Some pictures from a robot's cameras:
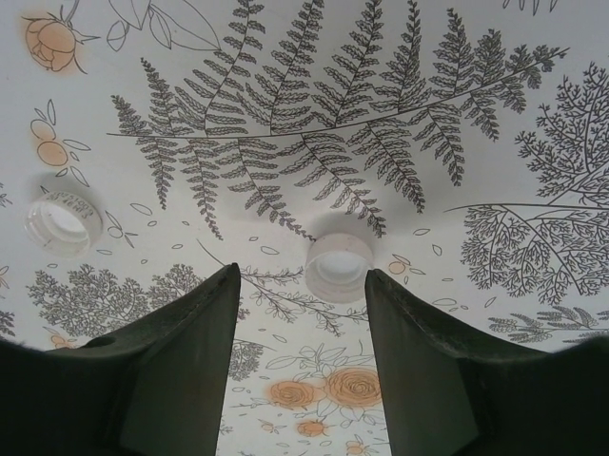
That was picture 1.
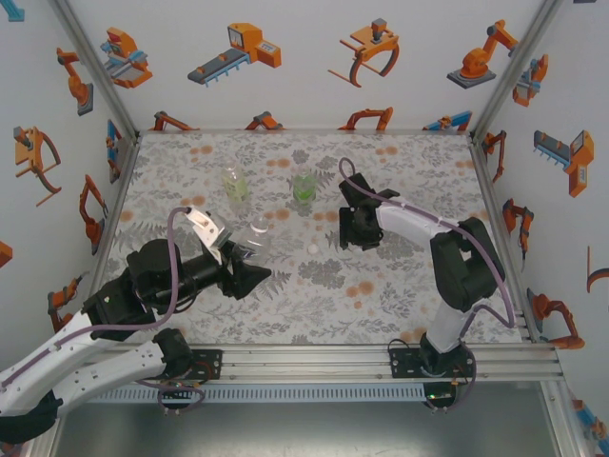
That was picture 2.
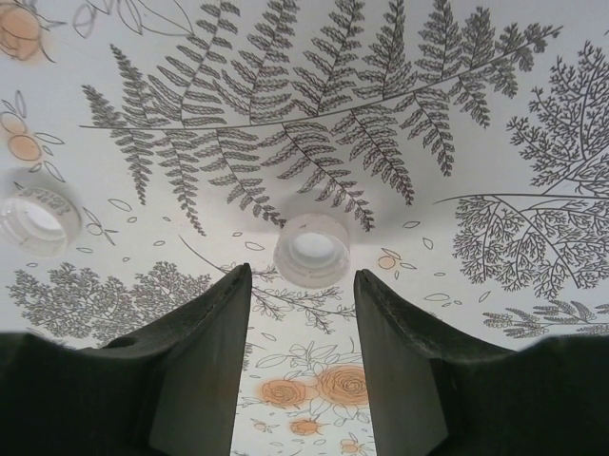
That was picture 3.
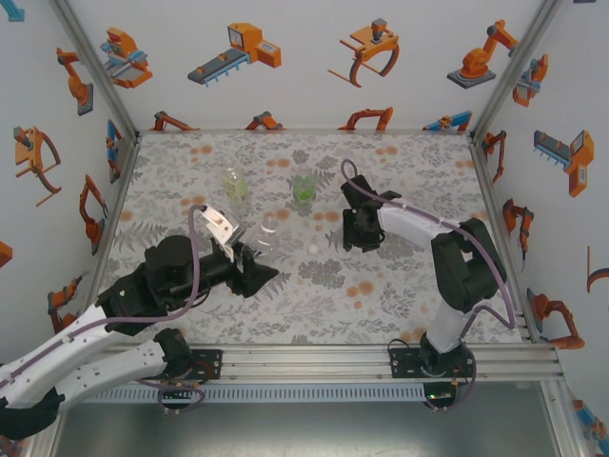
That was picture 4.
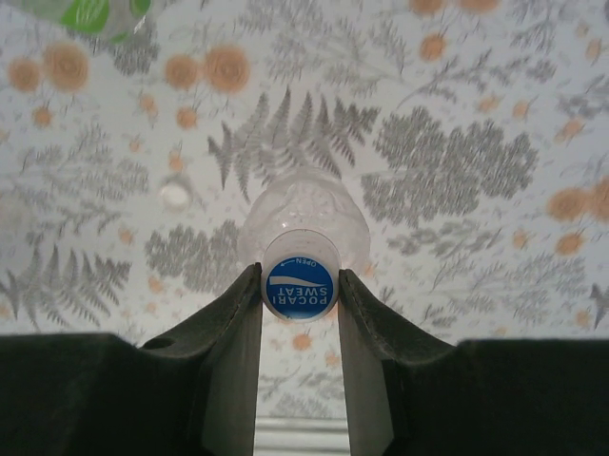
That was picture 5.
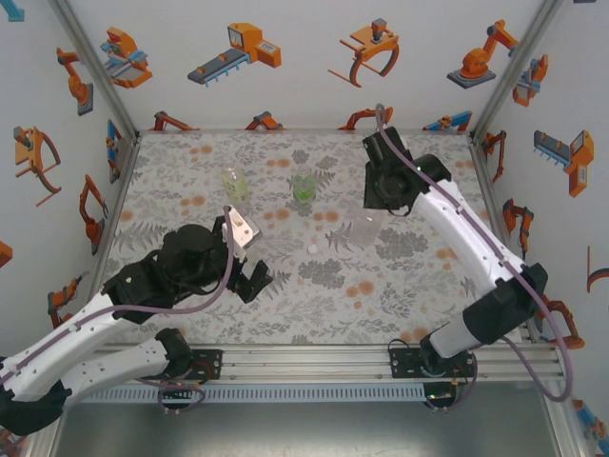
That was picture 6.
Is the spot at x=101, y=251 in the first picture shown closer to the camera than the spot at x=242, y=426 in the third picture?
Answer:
Yes
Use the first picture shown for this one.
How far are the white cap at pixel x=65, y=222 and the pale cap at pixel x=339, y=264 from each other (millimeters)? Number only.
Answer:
128
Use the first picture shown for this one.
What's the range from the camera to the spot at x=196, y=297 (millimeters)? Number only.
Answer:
106
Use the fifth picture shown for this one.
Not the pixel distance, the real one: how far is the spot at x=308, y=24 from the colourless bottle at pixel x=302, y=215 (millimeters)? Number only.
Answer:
206
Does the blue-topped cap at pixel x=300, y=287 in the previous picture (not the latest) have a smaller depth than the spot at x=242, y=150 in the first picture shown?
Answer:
Yes
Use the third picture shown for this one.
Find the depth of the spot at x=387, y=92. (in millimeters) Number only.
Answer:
125
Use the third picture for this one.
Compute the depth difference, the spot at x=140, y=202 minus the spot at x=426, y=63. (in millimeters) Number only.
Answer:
38
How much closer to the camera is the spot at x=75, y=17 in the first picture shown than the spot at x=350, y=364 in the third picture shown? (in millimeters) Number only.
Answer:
80
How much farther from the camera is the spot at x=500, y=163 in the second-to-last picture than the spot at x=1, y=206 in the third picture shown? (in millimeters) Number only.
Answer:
175
